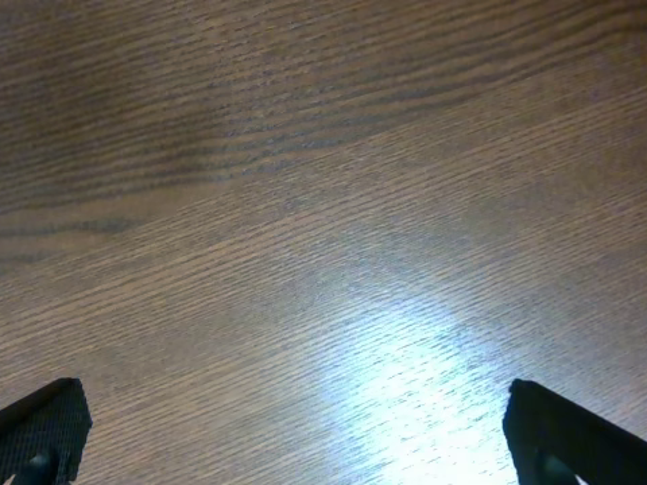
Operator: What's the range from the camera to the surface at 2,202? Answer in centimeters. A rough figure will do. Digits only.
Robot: 16
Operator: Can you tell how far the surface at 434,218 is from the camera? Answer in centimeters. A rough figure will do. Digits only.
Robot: 21
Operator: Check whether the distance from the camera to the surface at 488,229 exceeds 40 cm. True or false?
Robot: false
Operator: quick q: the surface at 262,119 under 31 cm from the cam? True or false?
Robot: true
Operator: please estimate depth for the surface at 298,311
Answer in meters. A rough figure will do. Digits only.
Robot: 0.20
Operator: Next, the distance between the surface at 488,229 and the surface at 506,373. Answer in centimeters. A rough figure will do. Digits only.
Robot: 7
